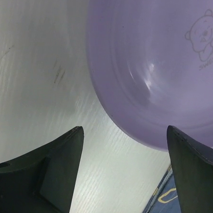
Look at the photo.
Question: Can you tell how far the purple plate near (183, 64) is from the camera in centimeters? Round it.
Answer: 16 cm.

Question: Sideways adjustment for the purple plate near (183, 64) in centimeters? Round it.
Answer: 5 cm right.

